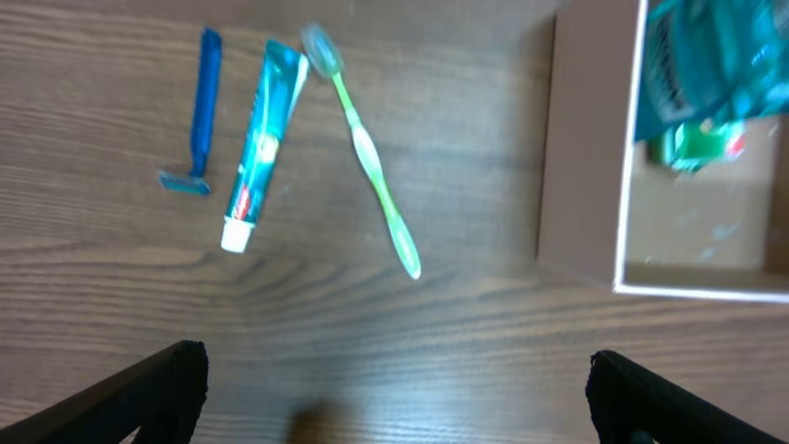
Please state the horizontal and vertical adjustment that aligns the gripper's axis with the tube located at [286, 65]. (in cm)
7.4 cm to the left, then 4.9 cm up.

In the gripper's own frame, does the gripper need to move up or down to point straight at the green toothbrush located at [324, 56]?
Up.

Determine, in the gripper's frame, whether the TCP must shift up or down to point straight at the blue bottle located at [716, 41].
Up.

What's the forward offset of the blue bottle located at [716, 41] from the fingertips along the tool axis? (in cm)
12.3 cm.

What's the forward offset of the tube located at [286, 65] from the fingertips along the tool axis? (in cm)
22.0 cm.

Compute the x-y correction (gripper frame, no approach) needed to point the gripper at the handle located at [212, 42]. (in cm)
12.5 cm to the left, then 6.4 cm up.

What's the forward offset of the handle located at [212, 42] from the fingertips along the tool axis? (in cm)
22.8 cm.

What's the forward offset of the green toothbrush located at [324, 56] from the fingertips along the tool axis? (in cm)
22.1 cm.

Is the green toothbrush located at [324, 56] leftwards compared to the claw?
Yep.

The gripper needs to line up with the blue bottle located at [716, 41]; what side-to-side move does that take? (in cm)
14.3 cm to the right.

